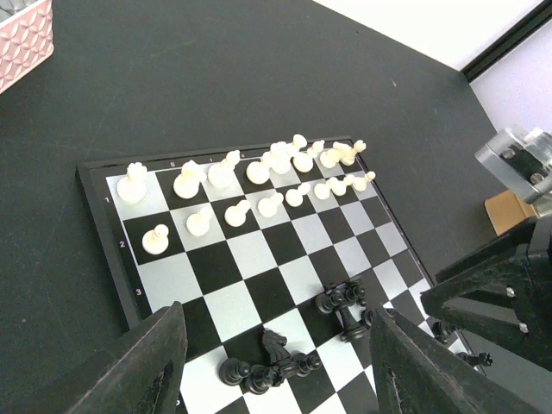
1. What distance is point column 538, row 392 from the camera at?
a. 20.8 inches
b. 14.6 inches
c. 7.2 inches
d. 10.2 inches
b. 14.6 inches
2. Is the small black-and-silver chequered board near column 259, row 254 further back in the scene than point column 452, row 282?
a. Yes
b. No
a. Yes
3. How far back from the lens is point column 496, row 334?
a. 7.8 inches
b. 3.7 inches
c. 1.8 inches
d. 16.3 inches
a. 7.8 inches
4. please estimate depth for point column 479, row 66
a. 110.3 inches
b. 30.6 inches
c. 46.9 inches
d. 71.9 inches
b. 30.6 inches
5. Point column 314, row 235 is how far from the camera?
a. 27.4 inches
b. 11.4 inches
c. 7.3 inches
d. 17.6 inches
b. 11.4 inches
